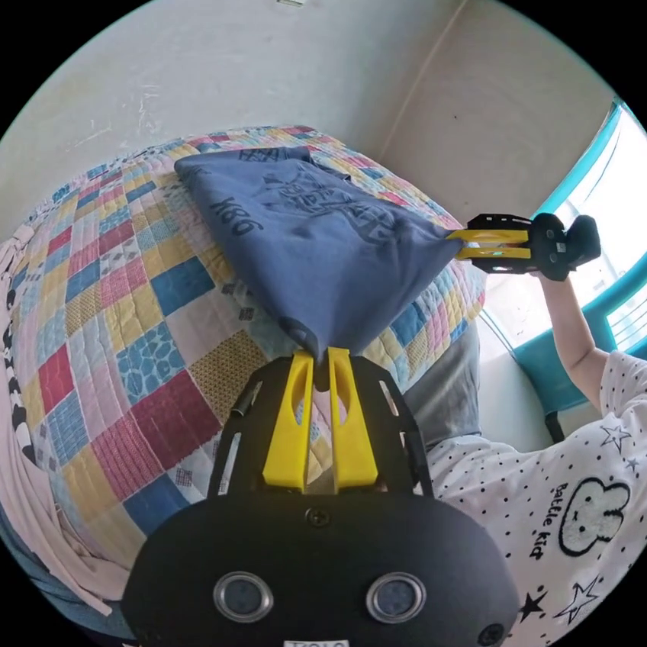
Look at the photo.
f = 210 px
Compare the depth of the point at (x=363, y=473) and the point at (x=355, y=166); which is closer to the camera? point at (x=363, y=473)
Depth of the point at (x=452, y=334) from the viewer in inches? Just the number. 14.8
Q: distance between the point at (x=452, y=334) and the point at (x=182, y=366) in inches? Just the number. 17.4
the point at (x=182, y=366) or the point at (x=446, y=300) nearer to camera point at (x=182, y=366)
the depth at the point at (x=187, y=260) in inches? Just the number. 10.4
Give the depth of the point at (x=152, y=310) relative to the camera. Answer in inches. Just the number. 8.4
